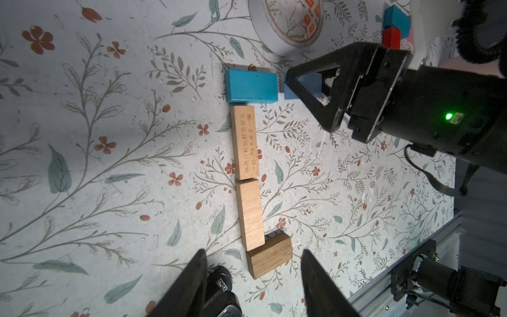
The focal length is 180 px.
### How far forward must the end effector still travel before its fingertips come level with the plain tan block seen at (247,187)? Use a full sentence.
In the gripper's forward direction, the gap from the tips to the plain tan block seen at (247,187) measures 10.0cm.

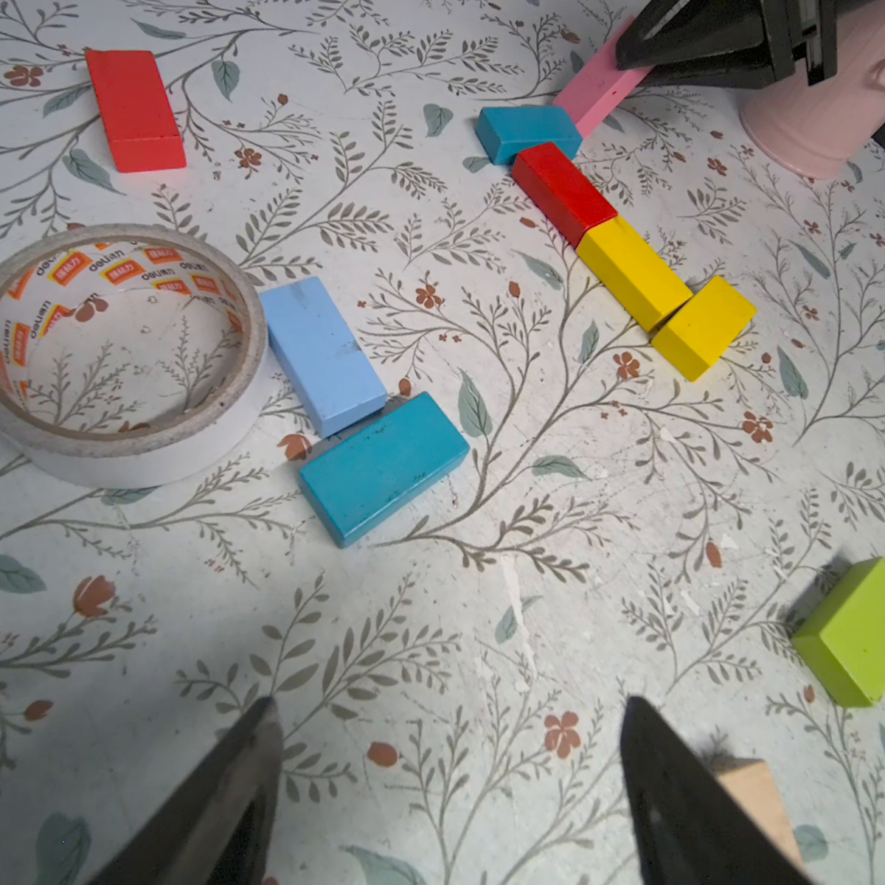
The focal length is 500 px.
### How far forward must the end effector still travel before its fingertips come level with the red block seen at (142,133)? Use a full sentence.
In the gripper's forward direction, the gap from the tips to the red block seen at (142,133) measures 19.2cm.

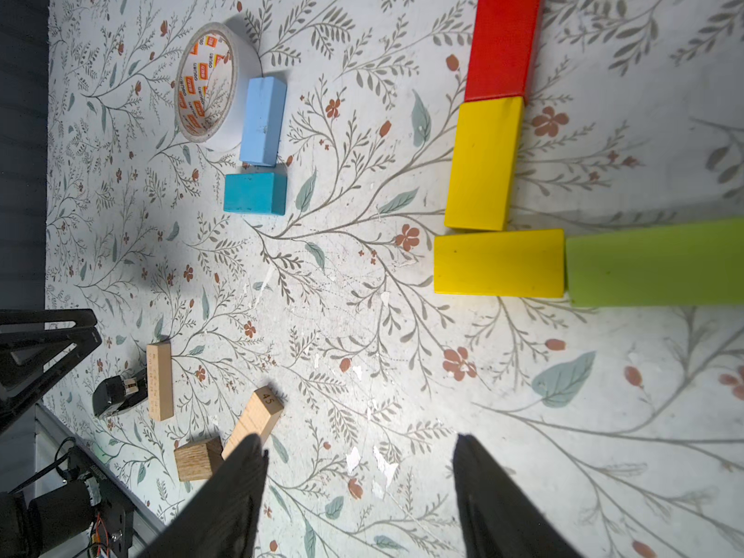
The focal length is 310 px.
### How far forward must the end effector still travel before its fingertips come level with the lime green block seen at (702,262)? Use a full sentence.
In the gripper's forward direction, the gap from the tips to the lime green block seen at (702,262) measures 4.9cm.

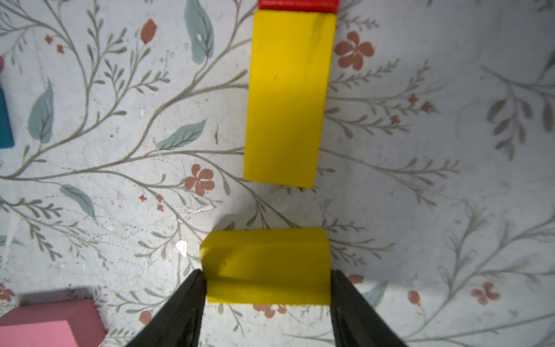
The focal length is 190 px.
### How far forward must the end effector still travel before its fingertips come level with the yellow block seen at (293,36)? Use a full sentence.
In the gripper's forward direction, the gap from the tips to the yellow block seen at (293,36) measures 2.2cm.

